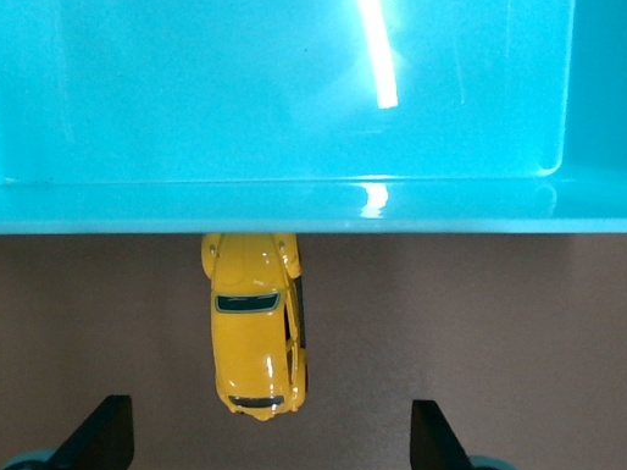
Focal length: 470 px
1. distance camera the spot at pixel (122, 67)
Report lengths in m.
~0.232 m
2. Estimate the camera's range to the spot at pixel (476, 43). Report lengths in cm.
~22.2 cm
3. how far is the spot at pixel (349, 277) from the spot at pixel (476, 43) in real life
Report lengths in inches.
~5.0 in
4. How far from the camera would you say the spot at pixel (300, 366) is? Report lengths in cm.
~23.6 cm
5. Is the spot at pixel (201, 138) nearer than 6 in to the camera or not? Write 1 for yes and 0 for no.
0
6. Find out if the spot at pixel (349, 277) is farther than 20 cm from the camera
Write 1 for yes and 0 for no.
1
